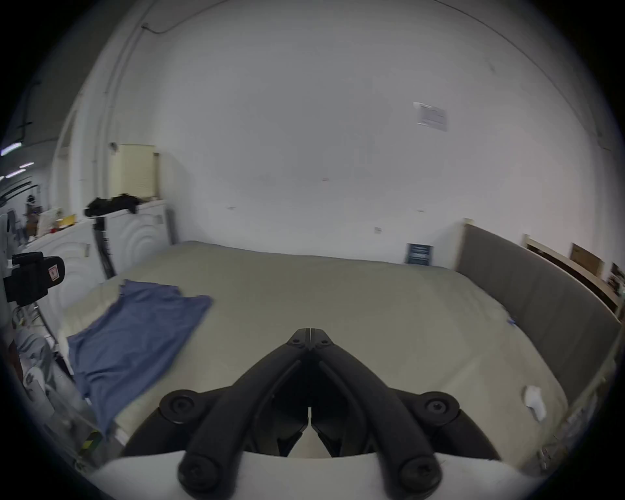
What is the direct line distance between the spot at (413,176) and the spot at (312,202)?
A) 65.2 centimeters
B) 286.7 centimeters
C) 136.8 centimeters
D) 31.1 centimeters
A
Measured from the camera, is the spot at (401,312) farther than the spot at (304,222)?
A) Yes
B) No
B
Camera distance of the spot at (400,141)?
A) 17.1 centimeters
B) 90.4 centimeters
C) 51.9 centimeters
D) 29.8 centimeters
B
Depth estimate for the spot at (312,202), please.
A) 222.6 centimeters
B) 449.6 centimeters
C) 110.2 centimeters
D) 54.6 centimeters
C
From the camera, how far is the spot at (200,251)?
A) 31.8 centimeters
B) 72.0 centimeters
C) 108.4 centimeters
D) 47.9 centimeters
C
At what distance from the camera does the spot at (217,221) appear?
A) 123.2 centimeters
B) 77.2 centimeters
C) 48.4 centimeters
A
